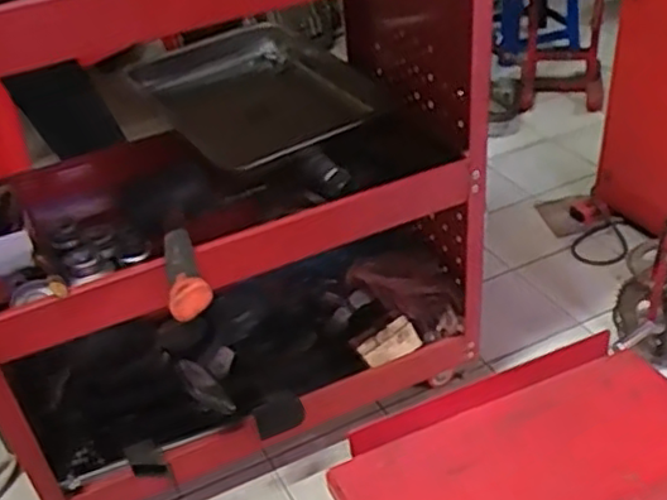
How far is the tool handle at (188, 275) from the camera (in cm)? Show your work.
Edge pixels: (182, 228), (191, 321)
Actual span ≈ 10.0 cm
Apparent span = √((191 − 182)² + (321 − 228)²) = 93 px
Focal length ≈ 760 px
Distance from the camera = focal length × actual span / apparent span = 760 × 10.0 / 93 = 81.7 cm
